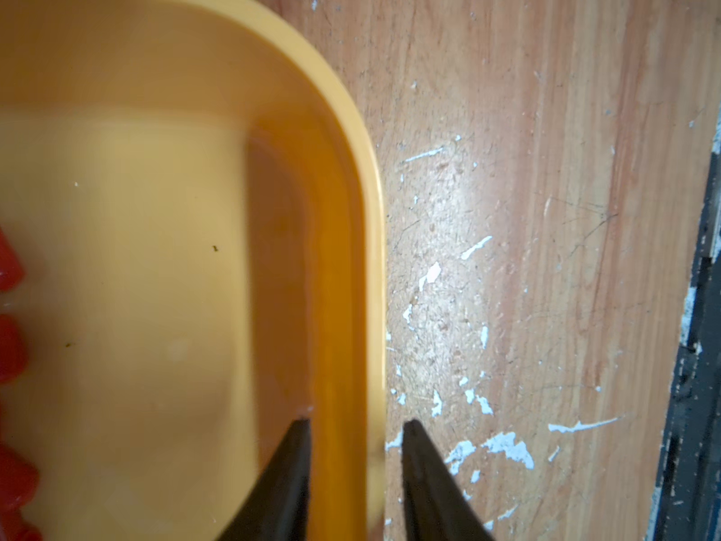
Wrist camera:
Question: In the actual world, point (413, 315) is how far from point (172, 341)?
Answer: 108 mm

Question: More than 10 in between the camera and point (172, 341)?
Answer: no

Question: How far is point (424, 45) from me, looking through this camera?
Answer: 136 mm

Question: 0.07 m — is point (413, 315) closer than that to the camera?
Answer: no

